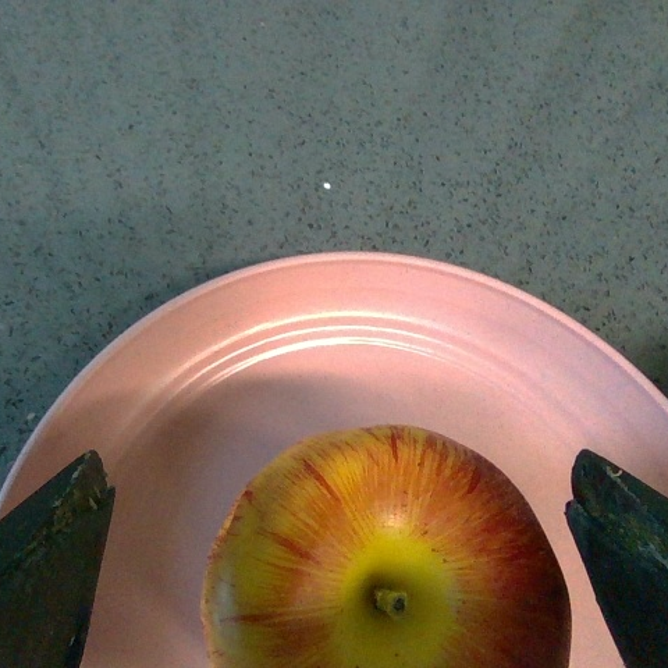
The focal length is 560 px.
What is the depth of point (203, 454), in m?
0.170
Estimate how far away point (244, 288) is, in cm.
17.3
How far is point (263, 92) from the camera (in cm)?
25.9
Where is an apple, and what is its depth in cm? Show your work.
Location: (391, 555)
Endpoints: (213, 546), (550, 546)
Size in pixels = 550 − 213 = 337 px
True size ≈ 6.4 cm
Distance from the camera = focal length × true size ÷ size in pixels = 560 × 6.4 ÷ 337 = 10.6 cm
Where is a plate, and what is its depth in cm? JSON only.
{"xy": [292, 334], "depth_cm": 18.1}
